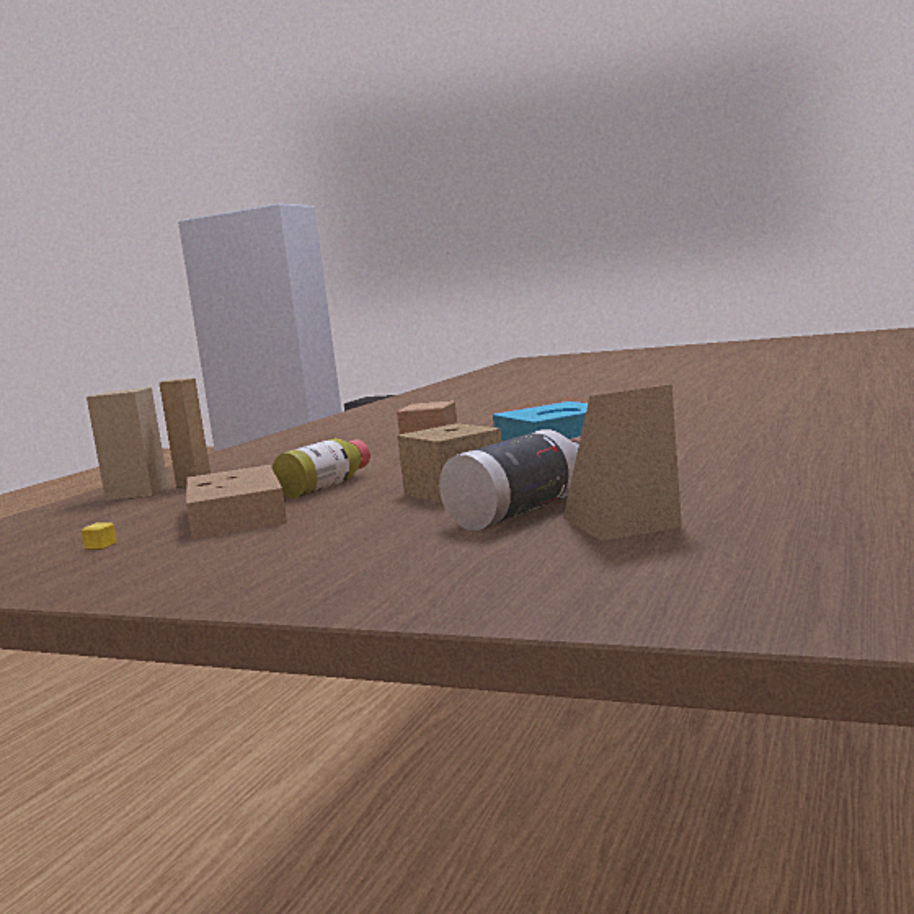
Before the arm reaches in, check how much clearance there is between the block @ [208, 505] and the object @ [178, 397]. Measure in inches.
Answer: Approx. 4.2 inches.
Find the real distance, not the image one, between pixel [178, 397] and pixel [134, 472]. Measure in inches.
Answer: Approx. 3.6 inches.
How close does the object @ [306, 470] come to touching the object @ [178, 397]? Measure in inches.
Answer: Approx. 5.5 inches.
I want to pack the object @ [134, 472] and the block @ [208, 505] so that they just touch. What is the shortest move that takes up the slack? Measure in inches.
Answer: Approx. 4.3 inches.
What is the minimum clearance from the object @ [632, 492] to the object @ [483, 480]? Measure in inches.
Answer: Approx. 1.0 inches.
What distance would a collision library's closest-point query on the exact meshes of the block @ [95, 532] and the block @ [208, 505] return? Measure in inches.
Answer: Approx. 2.4 inches.
